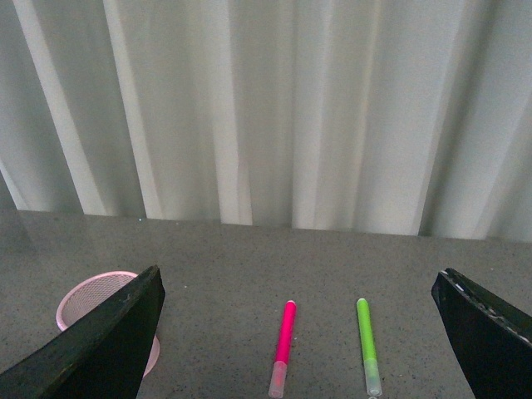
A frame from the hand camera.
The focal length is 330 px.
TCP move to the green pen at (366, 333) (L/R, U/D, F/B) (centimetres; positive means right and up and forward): 11.7, -28.0, 20.1
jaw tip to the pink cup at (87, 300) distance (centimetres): 37.1
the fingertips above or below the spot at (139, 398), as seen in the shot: above
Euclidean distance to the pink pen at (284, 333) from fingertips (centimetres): 34.9
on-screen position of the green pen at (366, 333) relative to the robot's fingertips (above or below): below
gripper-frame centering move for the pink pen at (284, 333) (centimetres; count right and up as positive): 1.5, -28.3
